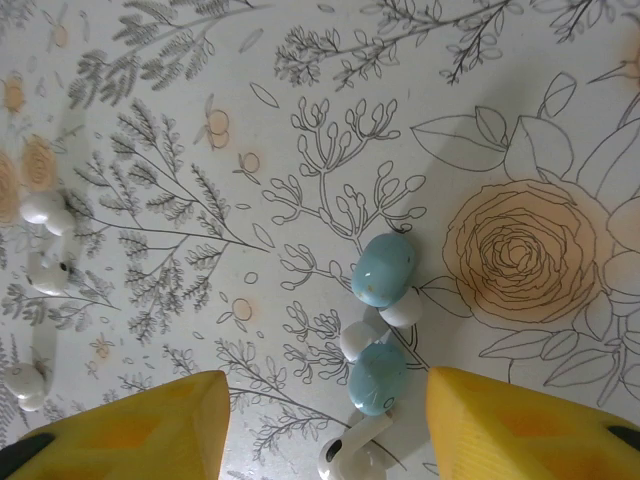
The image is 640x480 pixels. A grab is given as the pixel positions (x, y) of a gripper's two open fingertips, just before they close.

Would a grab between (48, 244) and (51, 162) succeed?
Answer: Yes

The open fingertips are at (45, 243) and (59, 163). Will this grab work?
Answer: Yes

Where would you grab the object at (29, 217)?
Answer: [[55, 246], [61, 170]]

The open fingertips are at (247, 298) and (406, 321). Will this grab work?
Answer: No

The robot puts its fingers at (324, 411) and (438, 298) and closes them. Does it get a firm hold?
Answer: No

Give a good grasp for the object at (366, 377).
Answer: [[328, 378], [442, 353]]

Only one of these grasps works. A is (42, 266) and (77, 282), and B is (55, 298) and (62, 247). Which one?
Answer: B

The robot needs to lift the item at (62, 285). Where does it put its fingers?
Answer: [[50, 297], [61, 240]]

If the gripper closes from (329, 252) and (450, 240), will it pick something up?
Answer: Yes

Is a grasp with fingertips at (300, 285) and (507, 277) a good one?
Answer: Yes

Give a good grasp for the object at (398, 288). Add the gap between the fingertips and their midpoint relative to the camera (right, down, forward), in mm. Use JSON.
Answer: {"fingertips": [[330, 282], [460, 274]], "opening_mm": 40, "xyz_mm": [20, 12, 116]}

